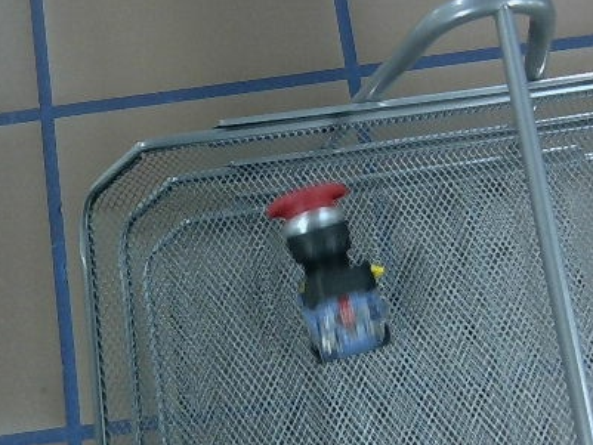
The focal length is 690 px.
Query: depth from camera for the spot at (231, 74)
(A) 53 centimetres
(B) 90 centimetres
Result: A
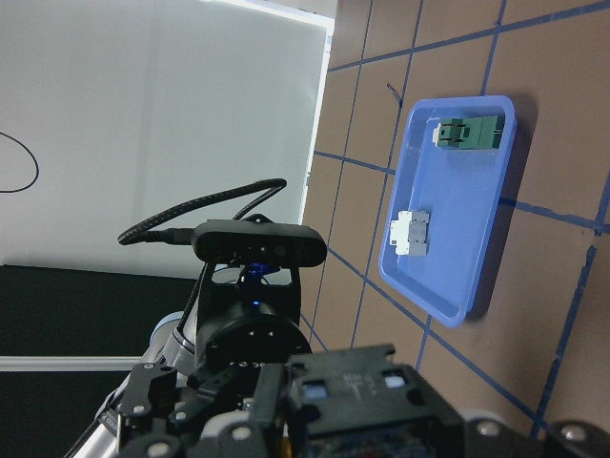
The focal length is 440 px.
Query: depth from camera for the spot at (209, 281)
(A) 29 centimetres
(B) 45 centimetres
(C) 71 centimetres
Result: A
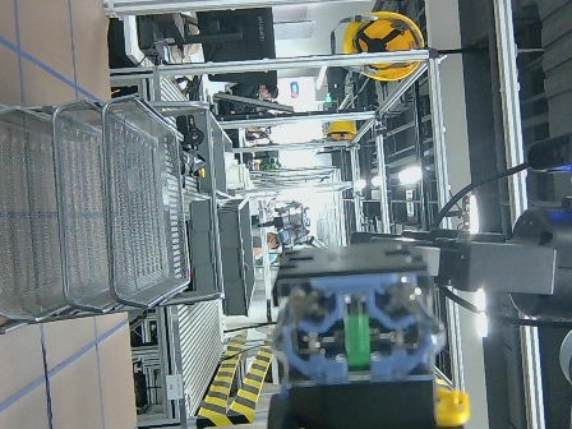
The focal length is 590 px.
Query: depth from camera for the spot at (327, 379)
(A) 13 centimetres
(B) 47 centimetres
(C) 31 centimetres
(D) 20 centimetres
Result: A
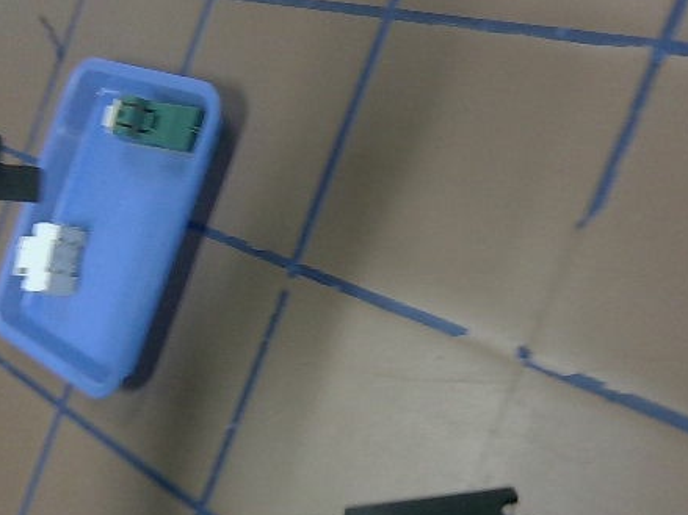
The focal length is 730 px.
Query: depth from camera for the spot at (232, 249)
(A) 26 centimetres
(B) 50 centimetres
(C) 36 centimetres
(D) 71 centimetres
Result: D
